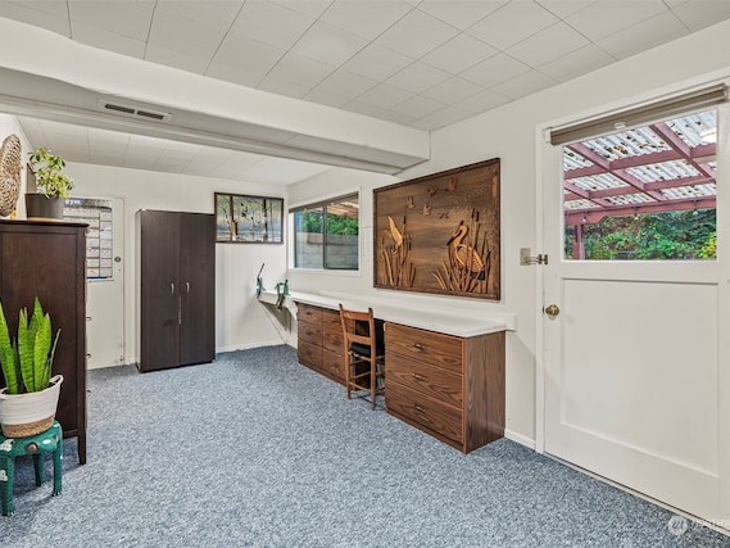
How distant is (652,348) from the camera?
2.19 metres

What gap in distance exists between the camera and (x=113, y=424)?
3015mm

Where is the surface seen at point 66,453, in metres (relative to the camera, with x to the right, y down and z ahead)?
(-2.02, 1.21, 2.57)

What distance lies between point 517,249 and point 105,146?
400 cm

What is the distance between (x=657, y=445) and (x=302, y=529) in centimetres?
193

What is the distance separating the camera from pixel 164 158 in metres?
4.30

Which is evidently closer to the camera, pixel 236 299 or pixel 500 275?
pixel 500 275

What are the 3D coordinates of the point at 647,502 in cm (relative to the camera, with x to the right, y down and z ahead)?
(151, 122, 214)

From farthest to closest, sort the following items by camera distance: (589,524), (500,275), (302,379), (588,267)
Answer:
(302,379), (500,275), (588,267), (589,524)

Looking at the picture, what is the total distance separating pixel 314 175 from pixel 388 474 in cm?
400

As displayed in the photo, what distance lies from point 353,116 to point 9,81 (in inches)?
80.6

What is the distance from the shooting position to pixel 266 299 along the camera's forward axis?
5566mm

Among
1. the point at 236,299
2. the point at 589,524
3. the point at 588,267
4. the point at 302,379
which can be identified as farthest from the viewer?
the point at 236,299

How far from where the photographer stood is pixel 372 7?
5.79ft

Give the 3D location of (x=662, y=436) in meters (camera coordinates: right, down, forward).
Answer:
(1.60, 0.88, 2.15)

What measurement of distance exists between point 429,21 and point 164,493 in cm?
283

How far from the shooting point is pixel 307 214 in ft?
18.7

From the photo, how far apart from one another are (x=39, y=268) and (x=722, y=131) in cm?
380

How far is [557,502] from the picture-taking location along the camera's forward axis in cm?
211

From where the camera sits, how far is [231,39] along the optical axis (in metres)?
1.98

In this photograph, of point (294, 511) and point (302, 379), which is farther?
point (302, 379)

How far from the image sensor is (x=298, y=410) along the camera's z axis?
334 centimetres

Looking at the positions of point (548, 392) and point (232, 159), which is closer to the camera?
point (548, 392)
